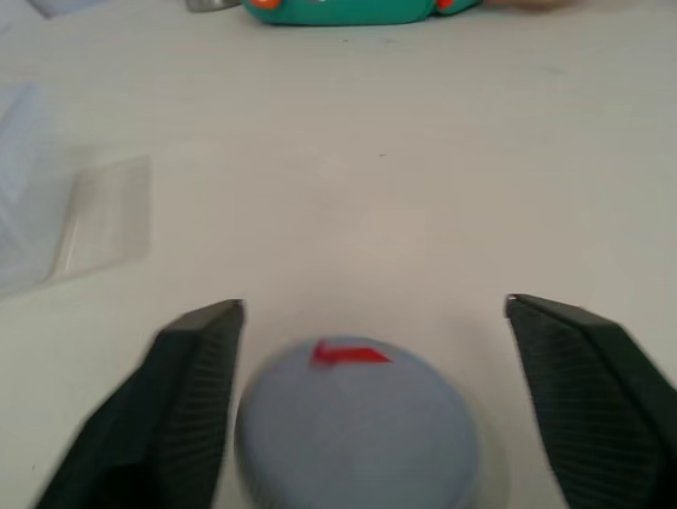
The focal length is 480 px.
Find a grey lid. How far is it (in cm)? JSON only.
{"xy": [358, 445], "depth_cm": 8.0}
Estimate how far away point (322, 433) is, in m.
0.082
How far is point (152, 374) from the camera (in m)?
0.066
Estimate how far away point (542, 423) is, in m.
0.082
